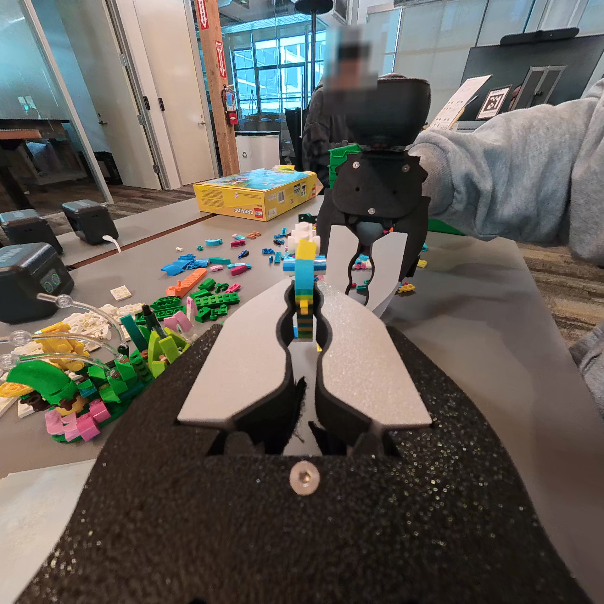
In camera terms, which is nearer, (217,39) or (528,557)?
(528,557)

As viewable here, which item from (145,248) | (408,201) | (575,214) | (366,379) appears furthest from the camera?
(145,248)

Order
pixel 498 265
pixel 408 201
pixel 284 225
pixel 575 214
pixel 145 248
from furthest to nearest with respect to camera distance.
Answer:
pixel 284 225 > pixel 145 248 > pixel 498 265 > pixel 575 214 > pixel 408 201

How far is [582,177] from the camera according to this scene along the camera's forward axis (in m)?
0.237

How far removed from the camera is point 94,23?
3137mm

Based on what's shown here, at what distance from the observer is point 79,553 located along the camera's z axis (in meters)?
0.043

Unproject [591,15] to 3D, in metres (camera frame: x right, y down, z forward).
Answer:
(4.662, -4.612, 4.084)

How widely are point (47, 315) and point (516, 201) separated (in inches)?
19.94

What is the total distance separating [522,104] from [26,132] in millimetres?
3226

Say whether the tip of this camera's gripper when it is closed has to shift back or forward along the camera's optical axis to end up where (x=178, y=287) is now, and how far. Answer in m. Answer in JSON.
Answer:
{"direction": "forward", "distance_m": 0.157}

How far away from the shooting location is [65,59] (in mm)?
3360

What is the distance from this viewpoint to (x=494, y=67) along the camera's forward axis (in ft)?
13.221

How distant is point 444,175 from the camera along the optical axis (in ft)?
0.850

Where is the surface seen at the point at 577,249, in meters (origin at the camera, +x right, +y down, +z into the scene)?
(0.288, -0.055, 0.264)

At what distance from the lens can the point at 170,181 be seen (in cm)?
409.9

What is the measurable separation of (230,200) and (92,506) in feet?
1.892

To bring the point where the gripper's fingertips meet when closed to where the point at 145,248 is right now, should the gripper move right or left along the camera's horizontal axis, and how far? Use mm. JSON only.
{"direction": "left", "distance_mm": 263}

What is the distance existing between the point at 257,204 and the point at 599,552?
0.564m

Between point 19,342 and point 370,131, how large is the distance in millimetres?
223

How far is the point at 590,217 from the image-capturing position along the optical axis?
0.244 m

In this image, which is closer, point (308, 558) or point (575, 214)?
point (308, 558)

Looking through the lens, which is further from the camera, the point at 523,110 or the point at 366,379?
the point at 523,110

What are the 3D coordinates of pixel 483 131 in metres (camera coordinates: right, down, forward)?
(0.194, -0.182, 0.270)

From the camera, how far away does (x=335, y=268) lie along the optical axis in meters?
0.226

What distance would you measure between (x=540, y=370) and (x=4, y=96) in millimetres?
4363

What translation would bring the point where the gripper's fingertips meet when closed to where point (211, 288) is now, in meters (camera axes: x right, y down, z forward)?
(-0.114, -0.007, 0.176)

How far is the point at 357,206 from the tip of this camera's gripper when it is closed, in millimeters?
114
